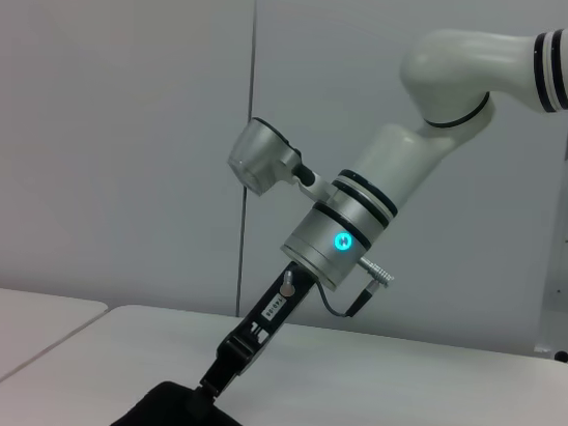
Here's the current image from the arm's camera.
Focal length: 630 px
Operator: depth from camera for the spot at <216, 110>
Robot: Depth: 80.3 centimeters.
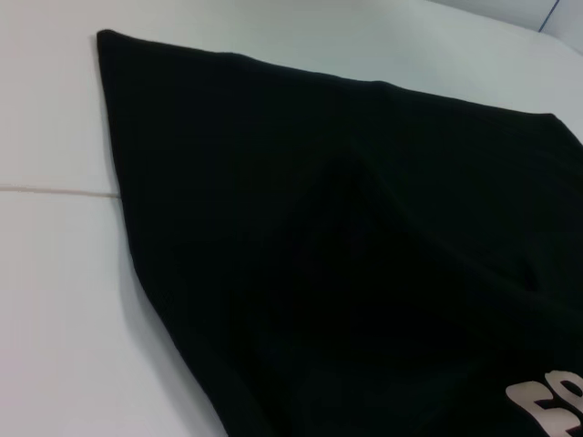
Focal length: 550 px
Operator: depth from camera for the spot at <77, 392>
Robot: Depth: 20.2 centimeters.
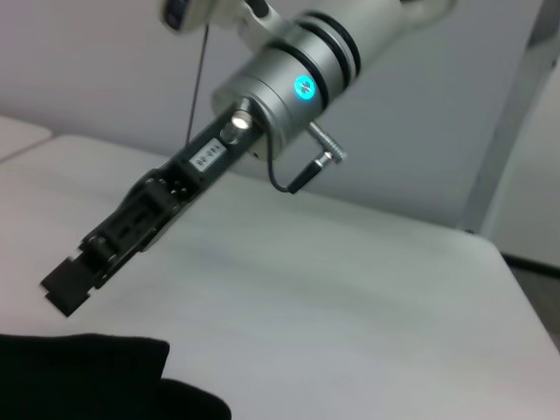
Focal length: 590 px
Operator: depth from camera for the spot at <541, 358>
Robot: Depth: 50.2 centimeters.
